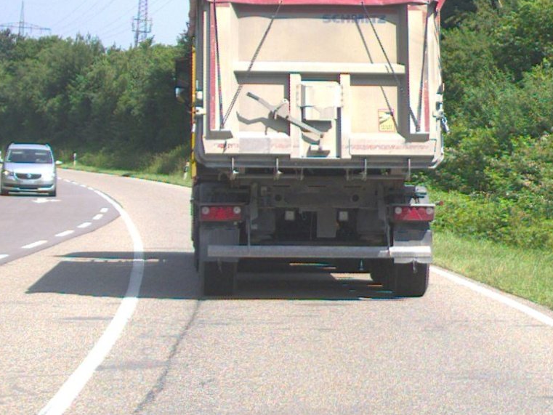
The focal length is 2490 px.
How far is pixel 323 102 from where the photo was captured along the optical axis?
24.9 metres

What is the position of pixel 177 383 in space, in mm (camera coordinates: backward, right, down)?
(-16610, -656, 1163)

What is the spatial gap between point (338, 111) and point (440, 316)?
2773 millimetres

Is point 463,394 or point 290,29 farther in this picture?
point 290,29

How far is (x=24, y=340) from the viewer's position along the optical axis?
63.9 feet

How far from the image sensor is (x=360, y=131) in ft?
81.7

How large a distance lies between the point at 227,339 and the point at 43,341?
1.50 m

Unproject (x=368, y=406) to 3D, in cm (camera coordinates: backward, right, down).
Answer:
(-1524, 57, 121)

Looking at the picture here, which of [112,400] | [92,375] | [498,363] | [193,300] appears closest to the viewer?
[112,400]

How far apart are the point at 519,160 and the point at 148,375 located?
4407cm

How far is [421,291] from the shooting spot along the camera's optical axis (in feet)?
86.4

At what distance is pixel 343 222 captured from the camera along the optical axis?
84.2ft

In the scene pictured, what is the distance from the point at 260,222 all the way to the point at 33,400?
34.0 ft

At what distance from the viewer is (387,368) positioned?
1778 cm

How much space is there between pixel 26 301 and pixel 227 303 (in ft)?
6.53

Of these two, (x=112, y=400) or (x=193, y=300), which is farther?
(x=193, y=300)

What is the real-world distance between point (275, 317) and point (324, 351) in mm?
3583

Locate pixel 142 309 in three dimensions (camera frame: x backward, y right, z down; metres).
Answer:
(-23.20, -1.24, 0.93)

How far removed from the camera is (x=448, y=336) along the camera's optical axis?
20.7m

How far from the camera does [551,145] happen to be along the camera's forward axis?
56.3 m

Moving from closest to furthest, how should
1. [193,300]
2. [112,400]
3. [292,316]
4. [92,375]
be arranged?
[112,400] < [92,375] < [292,316] < [193,300]

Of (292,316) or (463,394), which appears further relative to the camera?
(292,316)

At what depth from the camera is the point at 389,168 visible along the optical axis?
2480 cm
